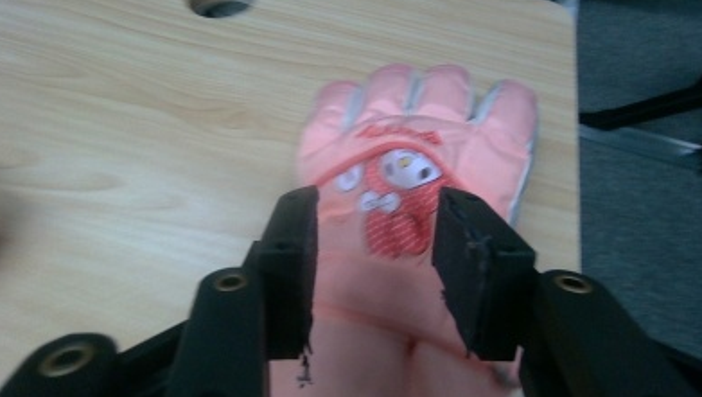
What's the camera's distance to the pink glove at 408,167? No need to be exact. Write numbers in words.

six inches

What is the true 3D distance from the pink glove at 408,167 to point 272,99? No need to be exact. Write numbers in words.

five inches

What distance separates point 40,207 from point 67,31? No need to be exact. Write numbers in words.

six inches

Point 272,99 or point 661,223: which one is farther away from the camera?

point 661,223

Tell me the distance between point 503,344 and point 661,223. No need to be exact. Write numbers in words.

forty-three inches

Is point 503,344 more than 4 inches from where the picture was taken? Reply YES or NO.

NO

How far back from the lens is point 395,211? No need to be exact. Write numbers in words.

six inches

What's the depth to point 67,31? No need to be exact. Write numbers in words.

ten inches

